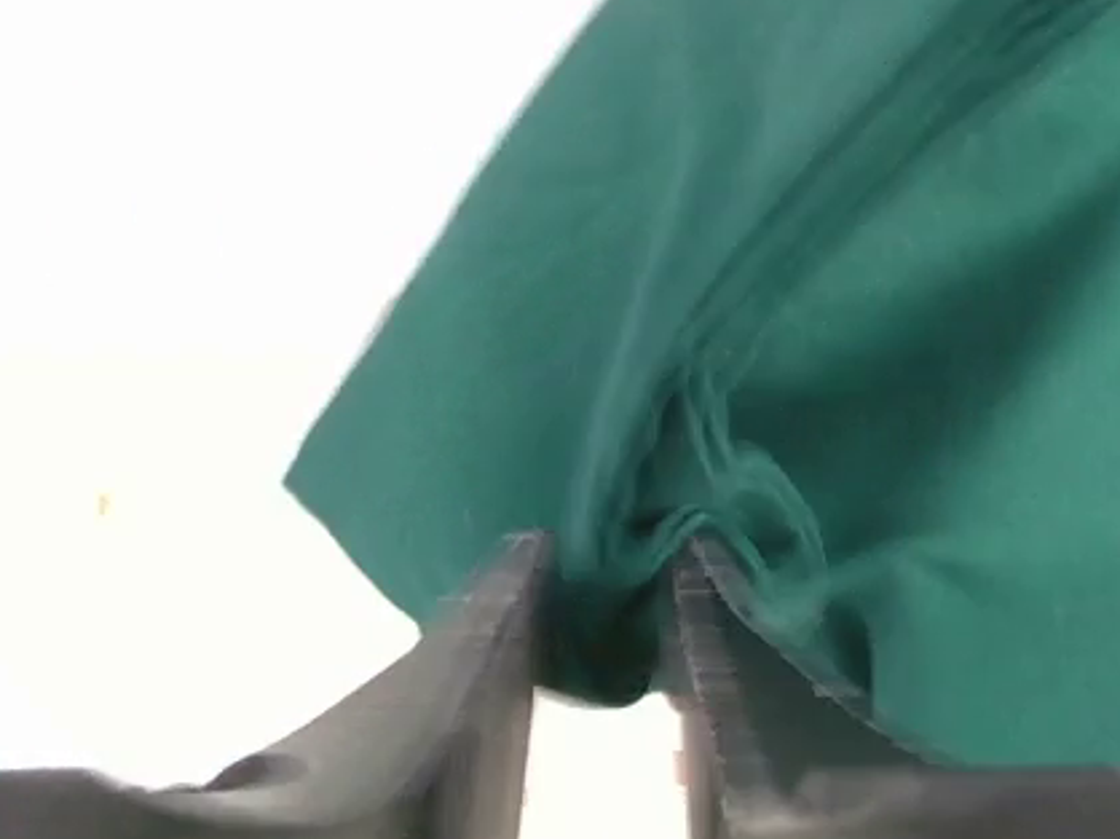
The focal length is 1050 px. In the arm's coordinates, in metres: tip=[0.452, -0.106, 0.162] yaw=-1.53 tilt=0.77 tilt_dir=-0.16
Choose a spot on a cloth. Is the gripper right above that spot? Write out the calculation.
Cloth: pixel (957, 242)
Going straight down, the gripper lands at: (531, 412)
Offset right in the image ≈ 0.104 m
Offset up in the image ≈ 0.047 m
Image right, in the arm's axes = (cos(yaw), sin(yaw)) = (cos(-1.53), sin(-1.53)) = (0.041, -0.999)
Image up, in the arm's axes = (-sin(yaw), cos(yaw)) = (0.999, 0.041)
Move = offset right × image right + offset up × image up = 0.104 × (0.041, -0.999) + 0.047 × (0.999, 0.041) = (0.051, -0.102) m
New position = tip + move = (0.452, -0.106) + (0.051, -0.102) = (0.503, -0.208) m
Distance to move = √(0.051² + (-0.102)²) = 0.114 m
Lined up (within 0.02 m)? 0.114 ≥ 0.02, so no
